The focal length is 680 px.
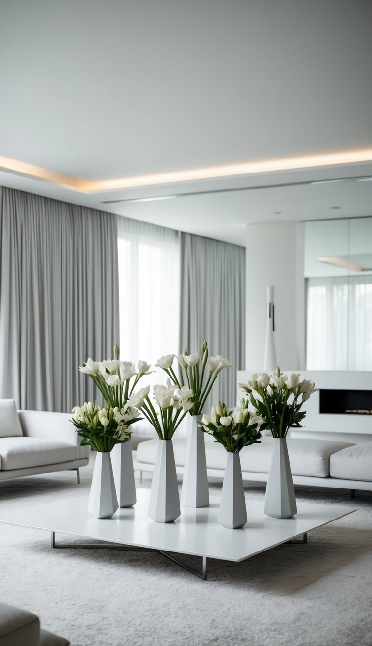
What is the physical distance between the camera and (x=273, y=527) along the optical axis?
3234 millimetres

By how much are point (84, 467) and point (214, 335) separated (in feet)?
14.2

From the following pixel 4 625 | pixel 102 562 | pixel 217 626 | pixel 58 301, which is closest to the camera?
pixel 4 625

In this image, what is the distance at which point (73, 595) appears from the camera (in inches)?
111

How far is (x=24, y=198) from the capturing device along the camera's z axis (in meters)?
7.16

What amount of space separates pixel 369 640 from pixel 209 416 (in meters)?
1.22

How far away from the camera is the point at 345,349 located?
795cm

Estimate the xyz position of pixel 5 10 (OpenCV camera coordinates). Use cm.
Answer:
(-93, -161, 353)

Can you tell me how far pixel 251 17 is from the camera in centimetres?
359

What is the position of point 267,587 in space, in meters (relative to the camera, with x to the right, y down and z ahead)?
(0.35, 1.13, 2.92)

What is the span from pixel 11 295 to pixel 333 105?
12.2 feet

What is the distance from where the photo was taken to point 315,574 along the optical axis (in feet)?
10.3

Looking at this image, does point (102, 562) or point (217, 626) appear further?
point (102, 562)

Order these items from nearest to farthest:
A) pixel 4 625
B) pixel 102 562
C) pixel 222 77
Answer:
pixel 4 625 → pixel 102 562 → pixel 222 77

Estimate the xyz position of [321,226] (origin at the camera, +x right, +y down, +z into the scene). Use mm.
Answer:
(1631, -1161, 8242)

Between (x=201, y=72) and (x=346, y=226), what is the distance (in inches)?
164

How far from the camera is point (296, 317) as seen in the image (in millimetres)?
8422

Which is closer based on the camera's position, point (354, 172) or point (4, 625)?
point (4, 625)

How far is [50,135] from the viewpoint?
5.60 metres

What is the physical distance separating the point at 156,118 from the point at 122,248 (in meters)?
3.61

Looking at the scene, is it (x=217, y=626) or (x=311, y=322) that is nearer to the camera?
(x=217, y=626)

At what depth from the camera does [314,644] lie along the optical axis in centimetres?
233

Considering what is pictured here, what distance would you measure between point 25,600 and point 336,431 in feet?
17.8
